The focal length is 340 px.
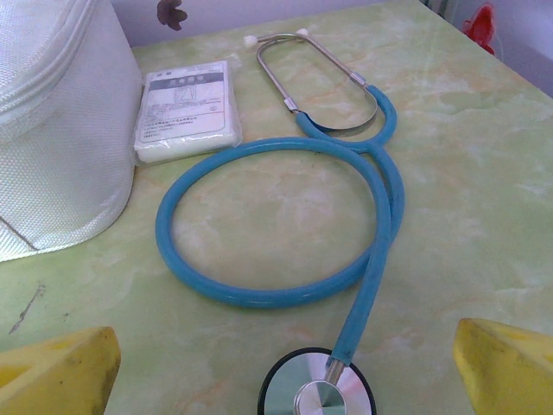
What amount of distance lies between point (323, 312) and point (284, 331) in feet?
0.067

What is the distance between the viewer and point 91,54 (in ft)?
0.642

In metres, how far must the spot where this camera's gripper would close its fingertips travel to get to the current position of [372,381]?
0.070

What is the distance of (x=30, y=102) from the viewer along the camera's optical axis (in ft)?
0.483

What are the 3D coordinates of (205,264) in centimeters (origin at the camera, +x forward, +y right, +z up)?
(18.2, -4.0, -3.1)

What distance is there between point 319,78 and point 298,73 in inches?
0.80

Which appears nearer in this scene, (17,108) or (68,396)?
(68,396)

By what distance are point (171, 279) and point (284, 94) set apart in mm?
173

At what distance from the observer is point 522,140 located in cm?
22.5

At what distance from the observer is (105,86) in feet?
0.675

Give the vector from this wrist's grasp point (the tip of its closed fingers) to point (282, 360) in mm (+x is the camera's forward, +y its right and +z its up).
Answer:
(49, 0, -28)

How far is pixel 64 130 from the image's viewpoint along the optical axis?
16.5 centimetres

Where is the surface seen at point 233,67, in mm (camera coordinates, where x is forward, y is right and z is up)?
(319, -43, 133)

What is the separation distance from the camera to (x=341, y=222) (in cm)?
19.3

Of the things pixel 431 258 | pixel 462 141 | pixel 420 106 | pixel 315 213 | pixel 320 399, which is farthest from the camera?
pixel 420 106

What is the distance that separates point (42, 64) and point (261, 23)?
0.283 meters

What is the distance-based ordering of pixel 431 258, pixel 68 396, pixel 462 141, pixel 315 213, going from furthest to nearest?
pixel 462 141, pixel 315 213, pixel 431 258, pixel 68 396

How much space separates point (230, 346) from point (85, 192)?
0.115 metres

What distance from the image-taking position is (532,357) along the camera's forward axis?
6.8cm

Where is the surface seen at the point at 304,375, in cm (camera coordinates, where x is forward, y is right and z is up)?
(13.7, 1.0, -6.9)

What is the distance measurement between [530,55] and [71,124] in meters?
0.395

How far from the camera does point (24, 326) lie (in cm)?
16.8

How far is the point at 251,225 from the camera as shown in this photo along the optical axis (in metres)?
0.198

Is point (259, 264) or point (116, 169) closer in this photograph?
point (259, 264)

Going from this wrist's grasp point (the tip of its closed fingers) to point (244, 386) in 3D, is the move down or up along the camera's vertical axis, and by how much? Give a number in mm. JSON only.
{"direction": "down", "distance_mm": 39}

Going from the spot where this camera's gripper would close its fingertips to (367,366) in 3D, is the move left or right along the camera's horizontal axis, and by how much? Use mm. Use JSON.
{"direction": "right", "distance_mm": 36}
